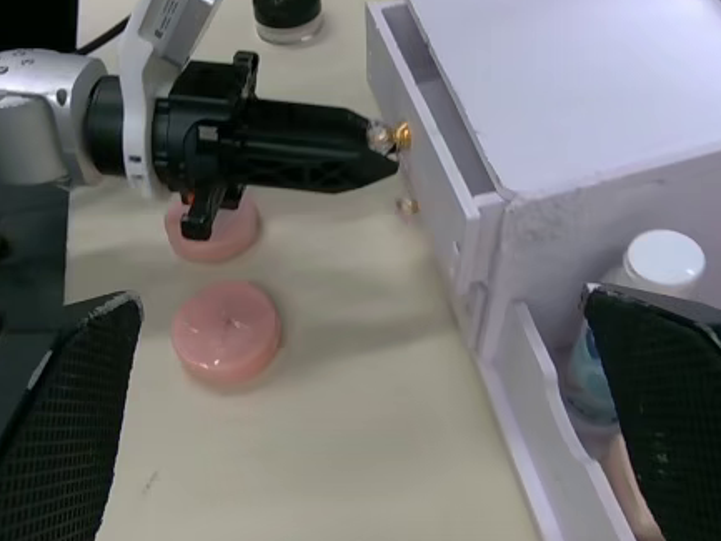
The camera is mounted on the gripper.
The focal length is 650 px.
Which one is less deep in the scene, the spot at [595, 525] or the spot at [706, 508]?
The spot at [706, 508]
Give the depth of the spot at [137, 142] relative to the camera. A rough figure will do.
263 millimeters
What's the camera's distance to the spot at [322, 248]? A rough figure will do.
364 millimeters
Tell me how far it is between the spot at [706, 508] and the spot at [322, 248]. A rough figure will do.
295 millimeters
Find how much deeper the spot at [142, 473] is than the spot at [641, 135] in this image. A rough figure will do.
49 millimeters
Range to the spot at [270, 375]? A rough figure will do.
316 millimeters
